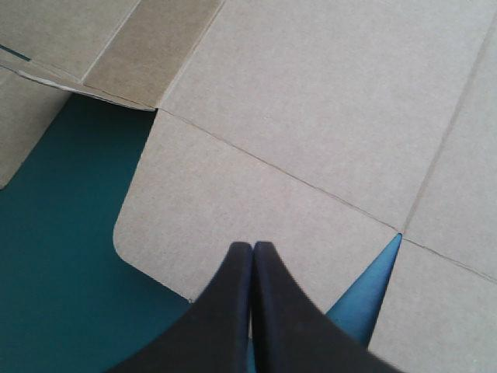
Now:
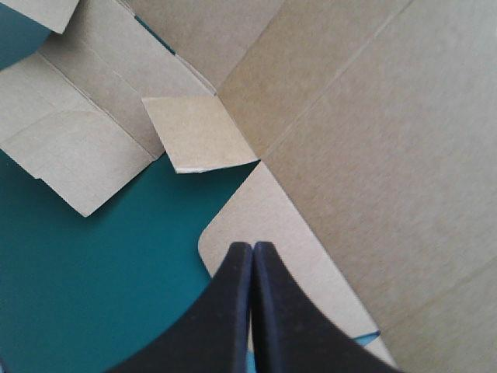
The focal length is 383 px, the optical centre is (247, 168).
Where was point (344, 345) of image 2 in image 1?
on the gripper
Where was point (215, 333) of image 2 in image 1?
on the gripper
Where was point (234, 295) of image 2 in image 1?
on the gripper
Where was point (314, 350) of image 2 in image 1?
on the gripper
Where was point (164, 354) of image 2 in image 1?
on the gripper
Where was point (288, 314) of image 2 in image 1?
on the gripper
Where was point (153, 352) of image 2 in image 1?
on the gripper
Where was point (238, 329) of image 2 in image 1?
on the gripper
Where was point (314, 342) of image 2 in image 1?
on the gripper
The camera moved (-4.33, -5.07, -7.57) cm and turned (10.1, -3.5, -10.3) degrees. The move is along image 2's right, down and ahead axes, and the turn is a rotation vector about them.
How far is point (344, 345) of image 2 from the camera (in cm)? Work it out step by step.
Match in image 1: it moves with the camera, so can't triangulate
Estimated depth ~ 6.8 cm
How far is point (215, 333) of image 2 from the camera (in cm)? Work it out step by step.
Match in image 1: it moves with the camera, so can't triangulate
Estimated depth ~ 7.1 cm
